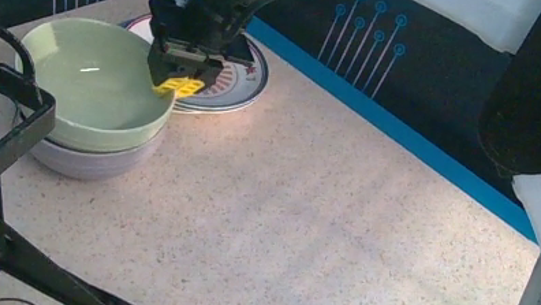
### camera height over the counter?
Approx. 45.7 centimetres.

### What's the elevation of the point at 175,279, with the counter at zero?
Approx. 0.0 centimetres.

